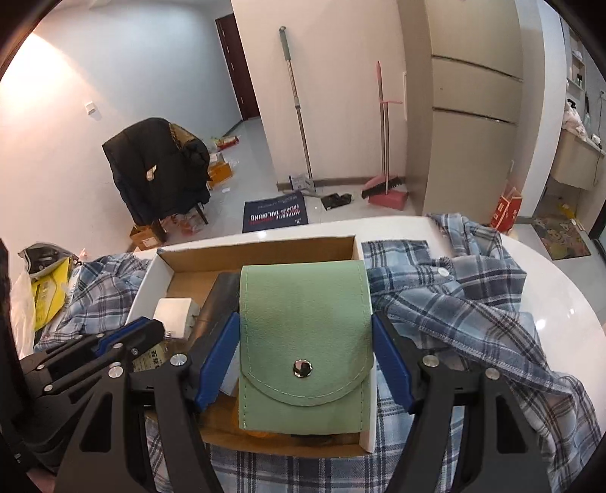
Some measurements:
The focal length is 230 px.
Input: whether the spot at pixel (222,120) is farther from the viewer than the spot at pixel (455,197)
Write 1 for yes and 0 for no.
Output: 1
Input: Determine whether the spot at pixel (369,92) is positioned farther from the camera than the spot at pixel (213,116). Write 1 for yes and 0 for no.
Output: 0
Input: Judging by depth only, is the spot at pixel (216,85) nearer to the viewer than the spot at pixel (429,374)? Write 1 for yes and 0 for no.
Output: 0
Input: The spot at pixel (236,224): less than 3 m from camera? Write 1 for yes and 0 for no.
Output: 1
Input: Length of the straight line joining the spot at pixel (216,85) and the spot at pixel (236,224), in metres?
Output: 2.82
Input: How far apart are the spot at pixel (213,116) and the spot at pixel (222,120) in real space, point to point, in metres?
Output: 0.27
Input: Length of the straight line joining the spot at pixel (369,92) and the spot at pixel (429,374), in metres?
Output: 1.49
